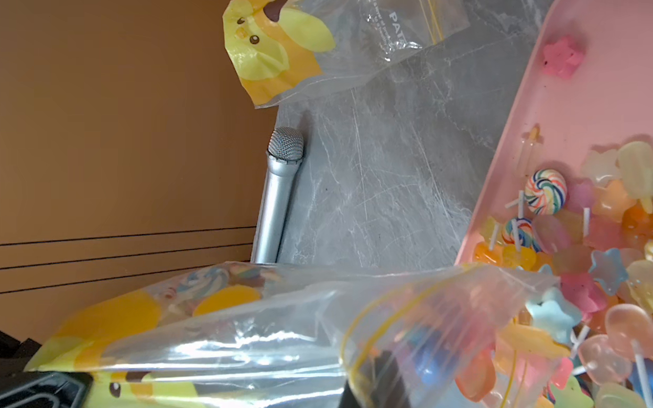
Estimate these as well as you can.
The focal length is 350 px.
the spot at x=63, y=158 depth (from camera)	0.519 metres
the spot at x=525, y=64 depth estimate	0.217 metres
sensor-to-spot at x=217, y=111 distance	0.578 metres
